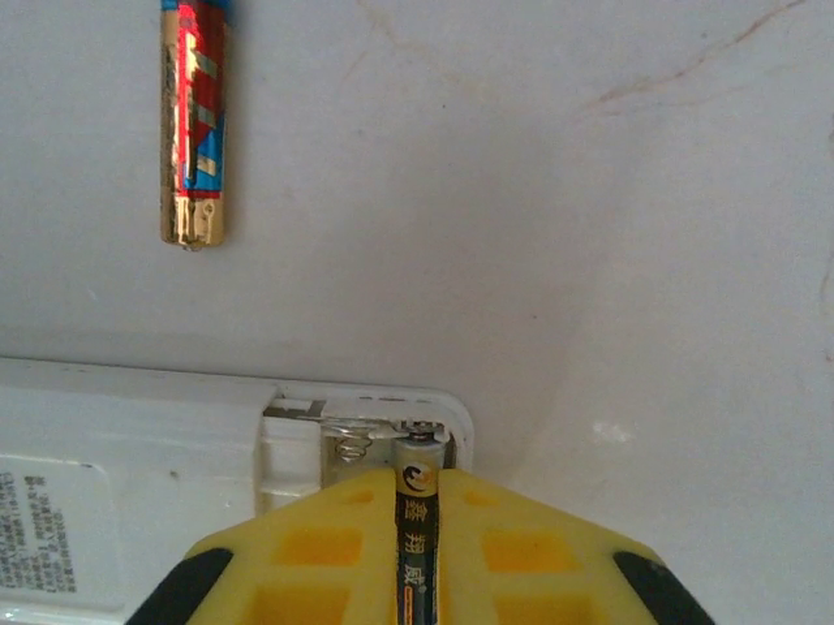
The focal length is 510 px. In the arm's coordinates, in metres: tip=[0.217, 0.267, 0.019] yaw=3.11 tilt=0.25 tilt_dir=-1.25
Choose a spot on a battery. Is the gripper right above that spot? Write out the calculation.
Battery: at (196, 25)
Where the gripper would land: (421, 495)
Offset right in the image ≈ -0.036 m
Offset up in the image ≈ 0.079 m
Image right, in the arm's axes = (cos(yaw), sin(yaw)) = (cos(3.11), sin(3.11)) = (-1.000, 0.032)
Image up, in the arm's axes = (-sin(yaw), cos(yaw)) = (-0.032, -1.000)
Move = offset right * image right + offset up * image up = -0.036 * (-1.000, 0.032) + 0.079 * (-0.032, -1.000) = (0.033, -0.080) m
Goal = tip + move = (0.217, 0.267) + (0.033, -0.080) = (0.250, 0.187) m
Length of the move = sqrt(0.033^2 + (-0.080)^2) = 0.087 m
Lined up (within 0.02 m)? 0.087 >= 0.02, so no
